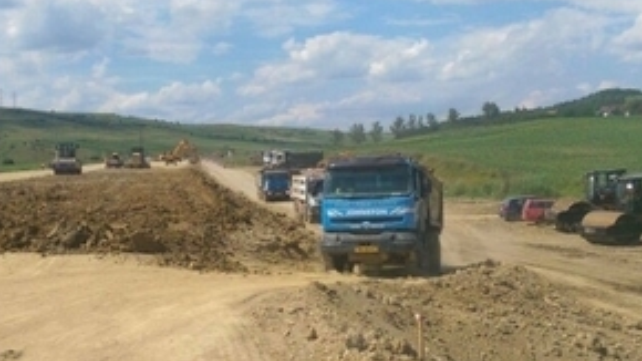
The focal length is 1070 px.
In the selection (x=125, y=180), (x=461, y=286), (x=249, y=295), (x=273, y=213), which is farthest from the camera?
(x=125, y=180)

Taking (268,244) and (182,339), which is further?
(268,244)

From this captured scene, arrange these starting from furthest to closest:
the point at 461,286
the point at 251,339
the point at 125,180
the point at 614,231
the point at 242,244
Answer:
the point at 125,180, the point at 614,231, the point at 242,244, the point at 461,286, the point at 251,339

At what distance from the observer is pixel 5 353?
11.1 metres

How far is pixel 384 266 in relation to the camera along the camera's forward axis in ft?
68.3

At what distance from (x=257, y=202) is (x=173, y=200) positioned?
1114 cm

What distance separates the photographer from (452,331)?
13.7m

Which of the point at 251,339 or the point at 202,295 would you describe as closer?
the point at 251,339

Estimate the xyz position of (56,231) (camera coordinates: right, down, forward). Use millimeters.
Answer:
(-5838, 1127, 23266)

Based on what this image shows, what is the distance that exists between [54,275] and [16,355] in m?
7.33

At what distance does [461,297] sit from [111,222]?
43.8 ft

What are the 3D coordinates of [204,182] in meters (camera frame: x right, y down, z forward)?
(-6.33, 0.12, 57.98)

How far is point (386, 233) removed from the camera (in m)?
20.5

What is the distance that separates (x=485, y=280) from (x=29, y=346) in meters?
9.46

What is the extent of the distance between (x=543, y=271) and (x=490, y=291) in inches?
318

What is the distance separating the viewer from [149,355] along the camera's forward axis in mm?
10881

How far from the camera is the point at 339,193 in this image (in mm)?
21010

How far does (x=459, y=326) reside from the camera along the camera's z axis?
14044 mm

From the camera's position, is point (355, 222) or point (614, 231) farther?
point (614, 231)

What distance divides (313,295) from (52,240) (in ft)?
32.1

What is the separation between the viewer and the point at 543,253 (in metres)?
30.0

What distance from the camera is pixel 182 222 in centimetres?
2958

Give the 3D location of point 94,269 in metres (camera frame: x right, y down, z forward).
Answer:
(-4.09, 1.60, 19.06)
